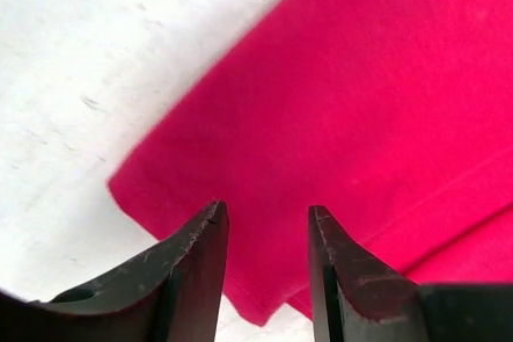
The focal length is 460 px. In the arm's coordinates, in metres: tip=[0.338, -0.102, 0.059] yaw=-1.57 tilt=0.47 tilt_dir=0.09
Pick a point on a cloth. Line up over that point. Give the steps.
Cloth: at (451, 87)
Where the gripper would land: (275, 158)
Error right in the image ≈ 0.069 m
Error up in the image ≈ 0.031 m
Image right, in the arm's axes = (cos(yaw), sin(yaw)) = (cos(-1.57), sin(-1.57)) = (0.001, -1.000)
Image up, in the arm's axes = (-sin(yaw), cos(yaw)) = (1.000, 0.001)
Move = error right × image right + error up × image up = 0.069 × (0.001, -1.000) + 0.031 × (1.000, 0.001) = (0.031, -0.069) m
Goal = tip + move = (0.338, -0.102) + (0.031, -0.069) = (0.369, -0.171) m
Distance to move = √(0.031² + (-0.069)²) = 0.076 m
Lined up before the move (within 0.02 m)? 0.076 ≥ 0.02, so no
